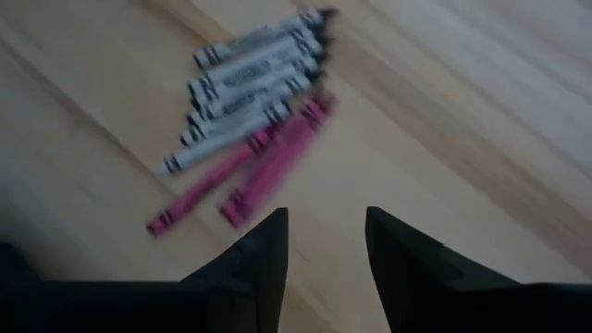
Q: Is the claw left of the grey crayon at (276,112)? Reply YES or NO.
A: NO
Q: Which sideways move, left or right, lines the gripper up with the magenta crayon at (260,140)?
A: left
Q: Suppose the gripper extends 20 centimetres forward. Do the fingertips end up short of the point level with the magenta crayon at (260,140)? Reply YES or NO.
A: NO
